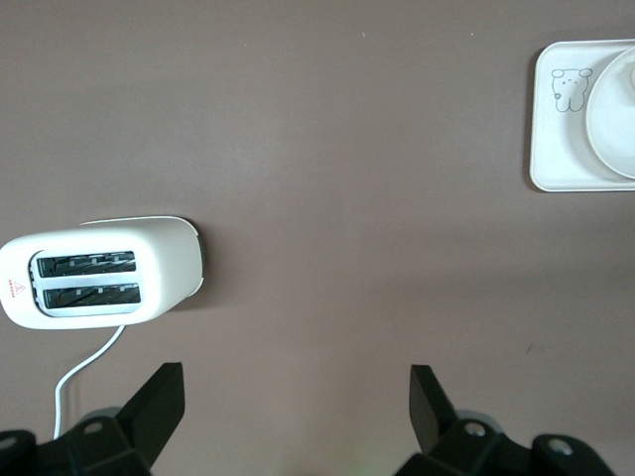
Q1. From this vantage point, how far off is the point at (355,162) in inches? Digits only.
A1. 23.9

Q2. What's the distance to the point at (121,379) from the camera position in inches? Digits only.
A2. 26.5

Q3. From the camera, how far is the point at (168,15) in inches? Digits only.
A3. 23.1

